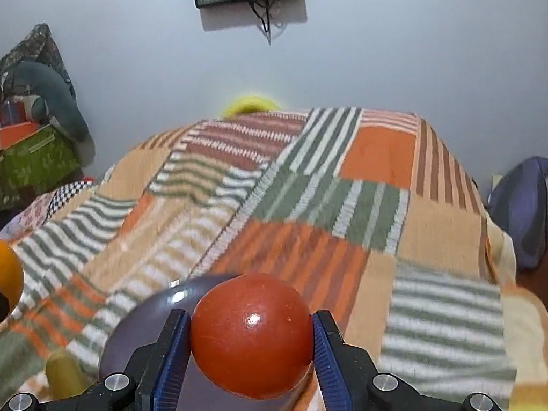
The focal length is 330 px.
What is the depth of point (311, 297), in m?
0.32
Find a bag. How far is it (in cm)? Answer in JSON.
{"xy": [520, 204], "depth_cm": 95.3}
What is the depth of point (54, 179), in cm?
143.1
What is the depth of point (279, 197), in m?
0.47
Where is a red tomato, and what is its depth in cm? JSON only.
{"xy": [252, 335], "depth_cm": 10.1}
